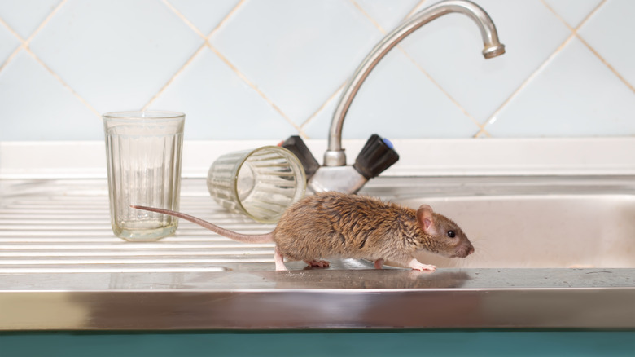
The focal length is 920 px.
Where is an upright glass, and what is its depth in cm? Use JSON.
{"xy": [144, 171], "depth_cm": 77.5}
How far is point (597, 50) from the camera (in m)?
1.02
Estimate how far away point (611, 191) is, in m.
0.94
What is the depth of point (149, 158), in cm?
77.4
